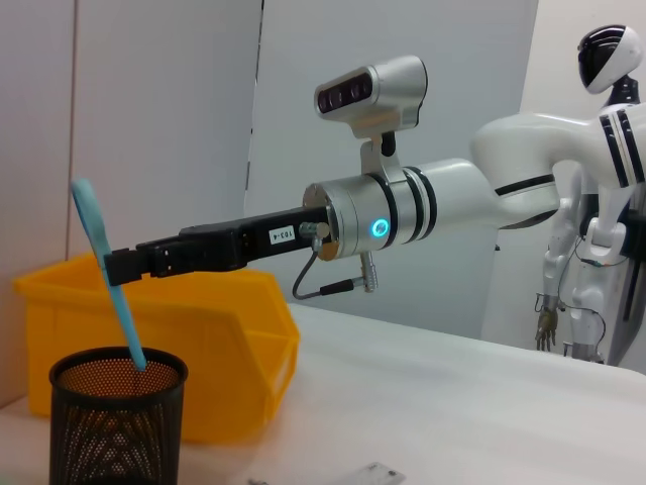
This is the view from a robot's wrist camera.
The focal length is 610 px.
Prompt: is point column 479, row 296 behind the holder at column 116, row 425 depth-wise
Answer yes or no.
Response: Yes.

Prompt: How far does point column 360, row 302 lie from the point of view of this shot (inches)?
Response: 38.1 inches.

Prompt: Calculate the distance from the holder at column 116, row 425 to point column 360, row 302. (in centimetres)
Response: 64.0 centimetres.

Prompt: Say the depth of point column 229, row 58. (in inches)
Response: 32.5 inches.

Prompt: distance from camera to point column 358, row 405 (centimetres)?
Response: 61.3 centimetres.

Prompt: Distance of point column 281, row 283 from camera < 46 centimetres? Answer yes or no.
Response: No.

